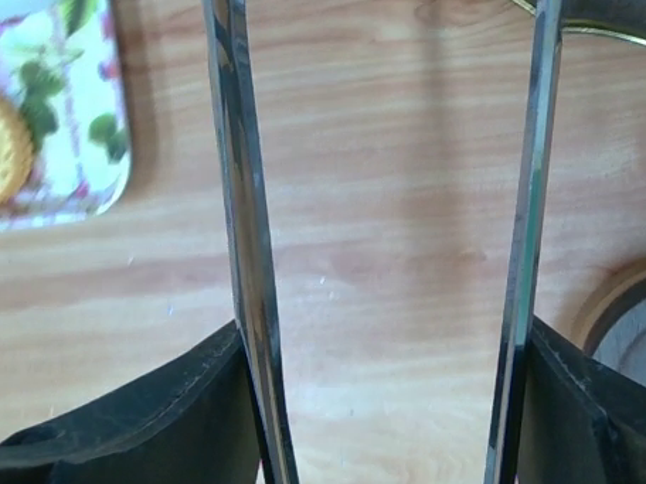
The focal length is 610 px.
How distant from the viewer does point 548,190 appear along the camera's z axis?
9.18 inches

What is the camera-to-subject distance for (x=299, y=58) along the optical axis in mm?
245

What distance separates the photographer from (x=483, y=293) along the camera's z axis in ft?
0.800

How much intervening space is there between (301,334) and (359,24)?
0.129 m

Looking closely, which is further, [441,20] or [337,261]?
[337,261]

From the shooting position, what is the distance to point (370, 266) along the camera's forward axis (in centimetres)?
25.1

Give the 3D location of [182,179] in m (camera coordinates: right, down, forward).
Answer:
(-0.058, -0.026, 0.261)

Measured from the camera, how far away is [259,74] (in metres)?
0.249

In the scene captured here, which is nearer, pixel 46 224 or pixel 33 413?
pixel 46 224

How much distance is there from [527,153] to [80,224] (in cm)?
19.0

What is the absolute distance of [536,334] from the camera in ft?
0.379

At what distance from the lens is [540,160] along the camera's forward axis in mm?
232

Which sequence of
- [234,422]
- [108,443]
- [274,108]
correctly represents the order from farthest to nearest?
1. [274,108]
2. [234,422]
3. [108,443]

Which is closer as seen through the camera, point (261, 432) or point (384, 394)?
point (261, 432)

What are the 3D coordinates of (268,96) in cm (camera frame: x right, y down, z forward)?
(-2.1, -5.8, 24.9)

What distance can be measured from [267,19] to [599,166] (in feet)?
0.471

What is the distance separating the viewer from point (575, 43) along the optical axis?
0.734 ft

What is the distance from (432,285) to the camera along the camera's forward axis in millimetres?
247

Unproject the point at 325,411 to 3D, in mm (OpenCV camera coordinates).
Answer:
(1, 73, 264)

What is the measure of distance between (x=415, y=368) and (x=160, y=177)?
0.438 ft

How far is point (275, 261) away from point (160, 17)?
4.27 inches

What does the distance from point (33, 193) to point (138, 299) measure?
6.2 centimetres

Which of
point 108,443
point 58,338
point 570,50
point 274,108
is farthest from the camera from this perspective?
point 58,338
